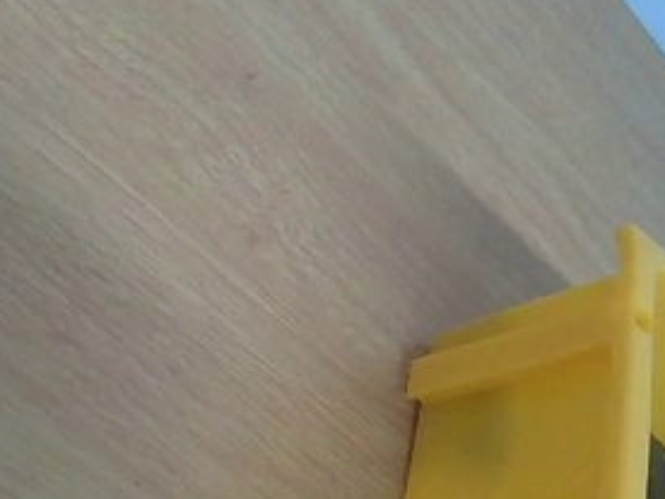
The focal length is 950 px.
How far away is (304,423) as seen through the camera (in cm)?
26.9

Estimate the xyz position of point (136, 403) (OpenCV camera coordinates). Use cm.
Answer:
(-4.8, 3.8, 22.8)

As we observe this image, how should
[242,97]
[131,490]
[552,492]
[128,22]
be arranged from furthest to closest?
[242,97] → [128,22] → [552,492] → [131,490]

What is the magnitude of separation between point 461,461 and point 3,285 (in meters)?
0.141

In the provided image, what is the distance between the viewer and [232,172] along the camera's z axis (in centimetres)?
28.4

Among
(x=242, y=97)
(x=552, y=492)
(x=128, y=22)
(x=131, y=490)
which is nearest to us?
(x=131, y=490)

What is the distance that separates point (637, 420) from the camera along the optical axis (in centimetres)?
24.1

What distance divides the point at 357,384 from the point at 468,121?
0.146 m

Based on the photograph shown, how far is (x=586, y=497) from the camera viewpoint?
0.233m

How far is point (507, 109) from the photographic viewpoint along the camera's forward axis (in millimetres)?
423

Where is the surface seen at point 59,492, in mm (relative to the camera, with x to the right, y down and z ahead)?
(-61, 55, 203)

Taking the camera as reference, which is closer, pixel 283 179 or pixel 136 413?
pixel 136 413

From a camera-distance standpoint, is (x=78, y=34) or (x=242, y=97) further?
(x=242, y=97)

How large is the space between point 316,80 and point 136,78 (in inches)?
3.18

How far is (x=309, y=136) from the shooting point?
31.7 centimetres

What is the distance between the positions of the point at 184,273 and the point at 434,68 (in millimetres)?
175

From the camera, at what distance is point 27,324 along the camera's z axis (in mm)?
213

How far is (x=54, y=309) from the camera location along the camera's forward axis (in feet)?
0.722

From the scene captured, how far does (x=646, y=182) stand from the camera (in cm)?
50.3

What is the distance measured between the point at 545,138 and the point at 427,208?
11.0cm

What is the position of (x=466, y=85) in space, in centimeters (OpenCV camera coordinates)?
(5.2, -6.5, 40.4)

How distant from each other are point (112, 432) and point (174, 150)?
3.45 inches
